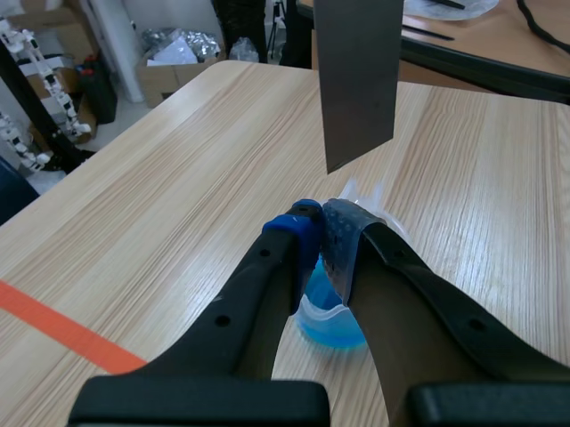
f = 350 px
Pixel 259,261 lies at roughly 90 mm from the camera.
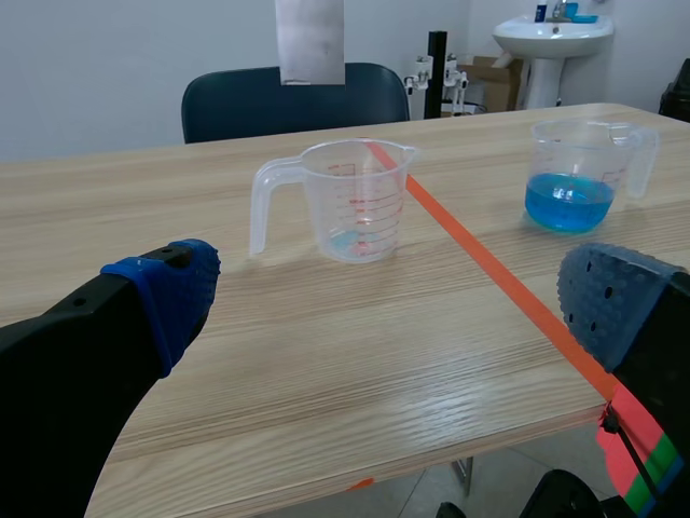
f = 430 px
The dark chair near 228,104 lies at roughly 791 mm from the camera.
